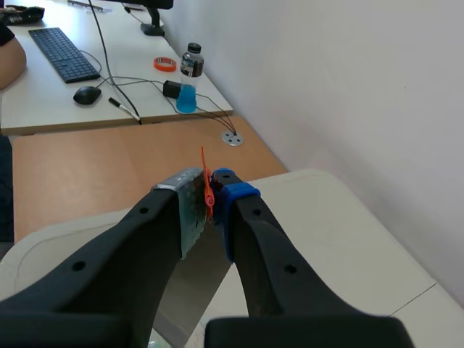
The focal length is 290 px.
Query: To get the metal plate seen at [234, 141] over to the keyboard seen at [60, 51], would it have to go right or left in the image?
Result: left
Query: For the mouse, the stationary target, which direction must the metal plate seen at [234, 141] be moved horizontally in the image?
Result: left
Query: Does the blue liquid measure less than 40 millimeters in width?
Result: no
Query: Pick the blue liquid as your reference: is the mouse to the left or to the right in the frame?
Result: left
Query: If the metal plate seen at [234, 141] is your reference, is the keyboard seen at [60, 51] up or down in this image?
Result: up
